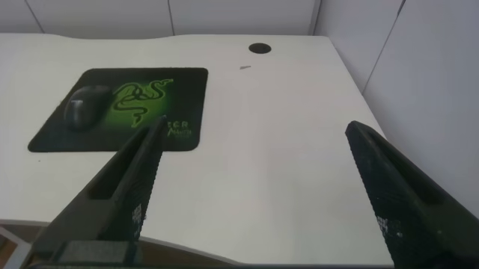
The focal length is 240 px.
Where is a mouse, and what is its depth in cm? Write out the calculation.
Pixel: (87, 104)
Edge pixels: (71, 129), (99, 85)
Apparent span = √((99 − 71)² + (129 − 85)²) = 52 px
Physical span ≈ 10.0 cm
Distance = focal length × physical span / apparent span = 240 × 10.0 / 52 = 46.2 cm
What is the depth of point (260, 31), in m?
0.710
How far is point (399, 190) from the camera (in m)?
0.086
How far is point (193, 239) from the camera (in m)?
0.291
